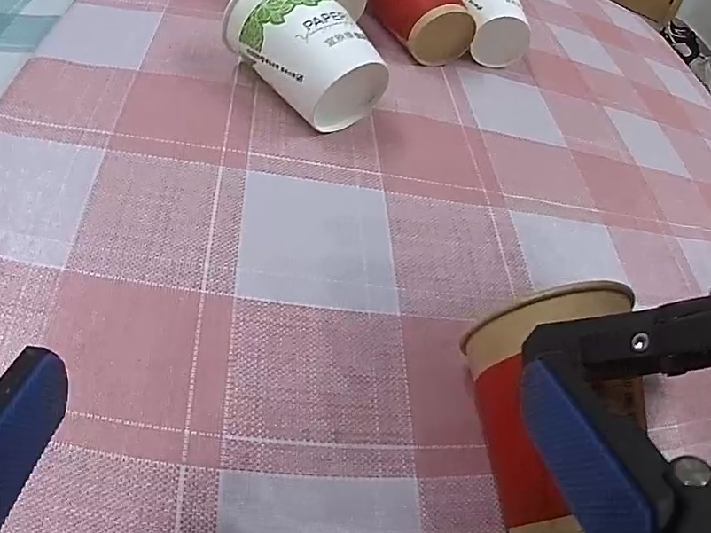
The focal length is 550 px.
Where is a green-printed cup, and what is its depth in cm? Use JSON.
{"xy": [308, 47], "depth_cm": 31.5}
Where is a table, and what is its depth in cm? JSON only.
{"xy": [308, 260], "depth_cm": 27.5}
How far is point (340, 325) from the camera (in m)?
0.252
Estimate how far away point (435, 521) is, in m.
0.191
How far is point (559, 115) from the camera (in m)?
0.434
